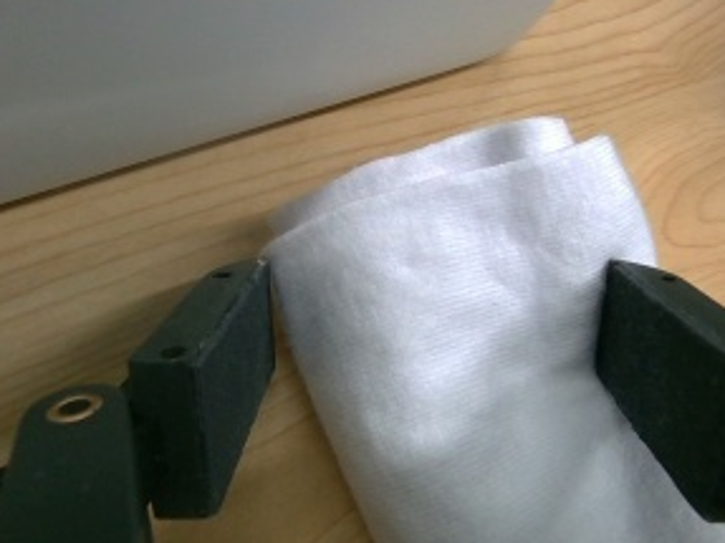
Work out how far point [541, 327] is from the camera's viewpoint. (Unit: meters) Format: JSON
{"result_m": 0.114}
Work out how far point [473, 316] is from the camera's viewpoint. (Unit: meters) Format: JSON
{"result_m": 0.108}
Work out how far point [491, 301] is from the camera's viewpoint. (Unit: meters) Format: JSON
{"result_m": 0.110}
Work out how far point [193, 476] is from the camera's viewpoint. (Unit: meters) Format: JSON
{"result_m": 0.076}
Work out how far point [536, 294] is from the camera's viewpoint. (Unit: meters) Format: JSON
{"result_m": 0.113}
